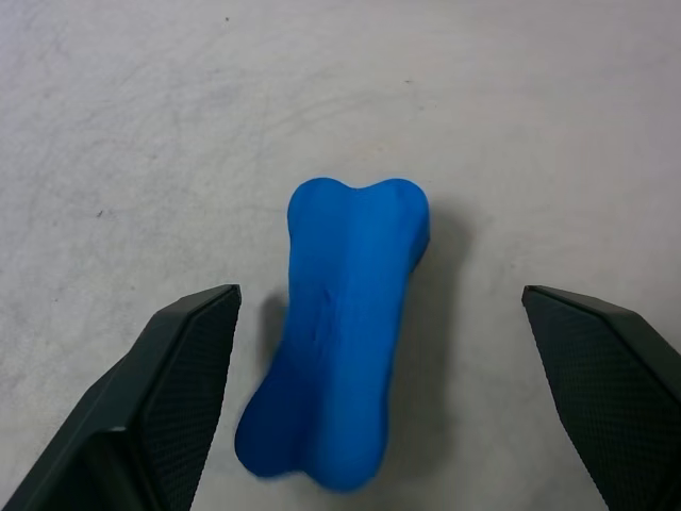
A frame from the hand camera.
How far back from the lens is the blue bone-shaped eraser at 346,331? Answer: approximately 0.094 m
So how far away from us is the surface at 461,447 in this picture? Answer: approximately 0.094 m
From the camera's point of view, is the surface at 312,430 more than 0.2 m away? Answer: no
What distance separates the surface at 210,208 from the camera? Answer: approximately 0.136 m
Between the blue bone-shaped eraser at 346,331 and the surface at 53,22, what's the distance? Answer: approximately 0.188 m
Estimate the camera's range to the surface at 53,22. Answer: approximately 0.177 m
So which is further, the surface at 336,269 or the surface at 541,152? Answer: the surface at 541,152
